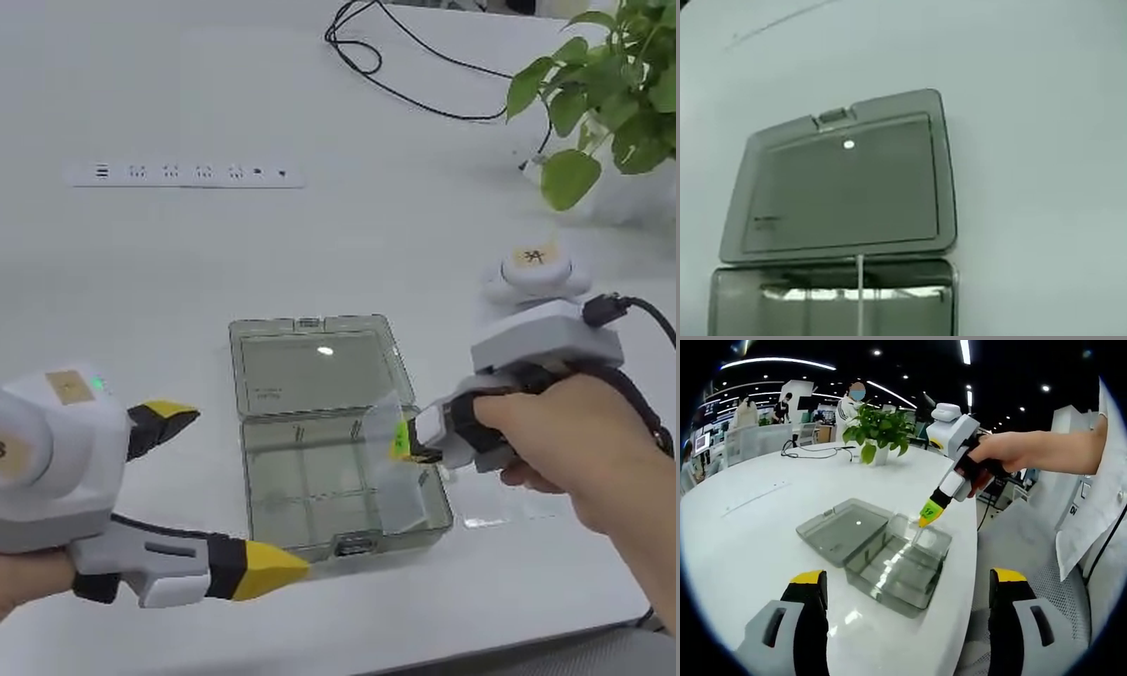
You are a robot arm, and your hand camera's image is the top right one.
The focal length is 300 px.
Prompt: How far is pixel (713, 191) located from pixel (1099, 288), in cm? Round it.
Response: approximately 34 cm

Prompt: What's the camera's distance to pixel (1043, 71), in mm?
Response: approximately 233 mm

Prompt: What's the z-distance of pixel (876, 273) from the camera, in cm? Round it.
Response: approximately 17 cm

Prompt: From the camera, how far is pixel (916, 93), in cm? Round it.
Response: approximately 21 cm

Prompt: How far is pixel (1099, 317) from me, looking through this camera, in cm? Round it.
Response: approximately 14 cm

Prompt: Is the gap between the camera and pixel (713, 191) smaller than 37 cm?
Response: yes

